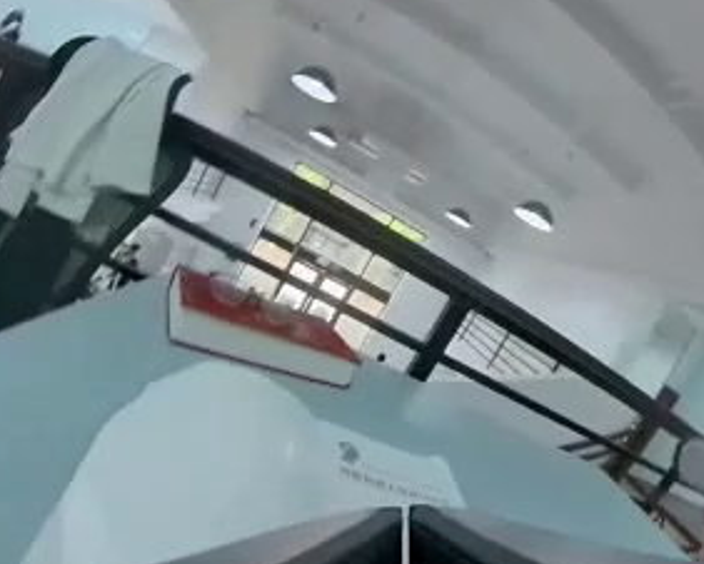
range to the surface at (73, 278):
0.69 metres
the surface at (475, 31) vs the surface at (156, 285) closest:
the surface at (156, 285)
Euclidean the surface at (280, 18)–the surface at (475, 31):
3.07 metres
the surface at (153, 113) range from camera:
0.73 metres
